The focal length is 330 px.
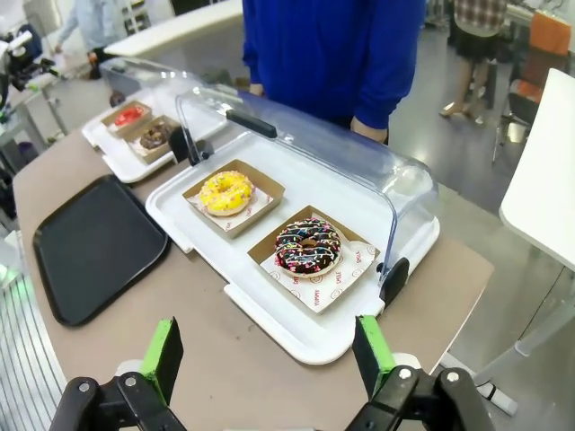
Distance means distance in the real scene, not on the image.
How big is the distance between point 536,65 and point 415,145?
1.141 meters

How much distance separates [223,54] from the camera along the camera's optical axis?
94.78 inches

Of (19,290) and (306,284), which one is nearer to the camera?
(306,284)

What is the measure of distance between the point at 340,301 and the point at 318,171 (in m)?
0.275

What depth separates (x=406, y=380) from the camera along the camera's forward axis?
86mm

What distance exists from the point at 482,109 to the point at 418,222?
2.609m

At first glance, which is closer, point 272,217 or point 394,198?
point 394,198

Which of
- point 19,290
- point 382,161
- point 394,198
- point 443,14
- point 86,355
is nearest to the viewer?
point 394,198

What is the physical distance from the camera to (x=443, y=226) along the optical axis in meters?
1.545

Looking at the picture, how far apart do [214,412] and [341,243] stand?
0.963 ft

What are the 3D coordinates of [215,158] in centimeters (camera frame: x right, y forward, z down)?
(-15.0, 65.3, -13.1)

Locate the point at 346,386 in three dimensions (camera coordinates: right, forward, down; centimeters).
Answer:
(7.1, 35.6, 20.0)

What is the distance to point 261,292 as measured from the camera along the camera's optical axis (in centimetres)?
45.3

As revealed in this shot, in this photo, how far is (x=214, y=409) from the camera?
1.150ft

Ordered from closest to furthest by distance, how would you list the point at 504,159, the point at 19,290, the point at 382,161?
1. the point at 382,161
2. the point at 19,290
3. the point at 504,159

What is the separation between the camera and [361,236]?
1.639ft

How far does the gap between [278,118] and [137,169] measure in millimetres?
436

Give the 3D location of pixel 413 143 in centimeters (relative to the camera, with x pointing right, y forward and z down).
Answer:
(90.6, 217.6, -56.8)

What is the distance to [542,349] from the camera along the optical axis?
101.6 cm

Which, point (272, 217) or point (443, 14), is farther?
point (443, 14)

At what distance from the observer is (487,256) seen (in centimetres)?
138.6

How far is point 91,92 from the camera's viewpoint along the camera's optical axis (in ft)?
10.133

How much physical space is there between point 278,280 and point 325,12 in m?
0.513
